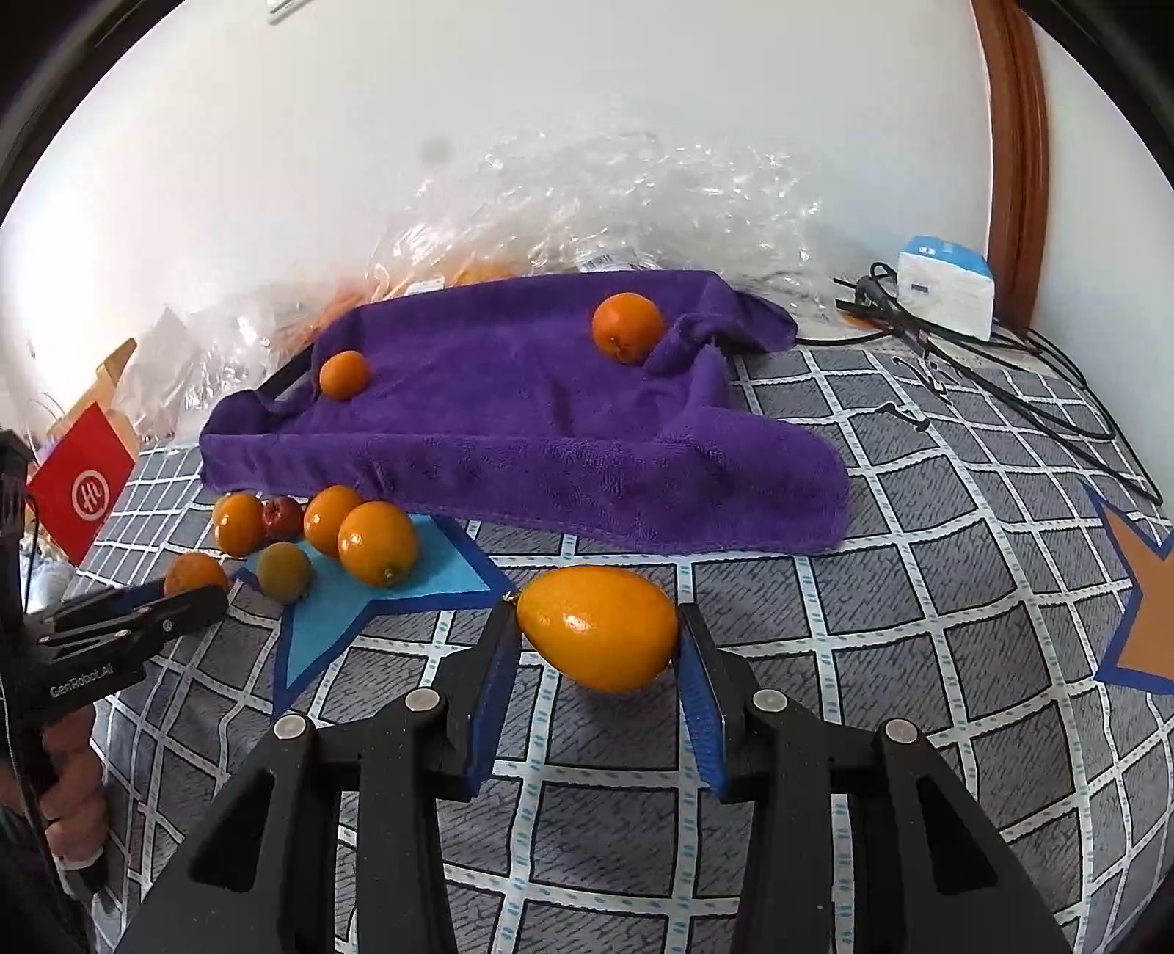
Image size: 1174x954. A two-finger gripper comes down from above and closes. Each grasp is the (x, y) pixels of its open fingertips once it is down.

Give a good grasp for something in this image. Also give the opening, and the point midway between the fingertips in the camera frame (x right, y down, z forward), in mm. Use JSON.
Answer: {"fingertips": [[258, 619], [327, 545]], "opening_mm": 49, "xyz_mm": [-138, 37, 170]}

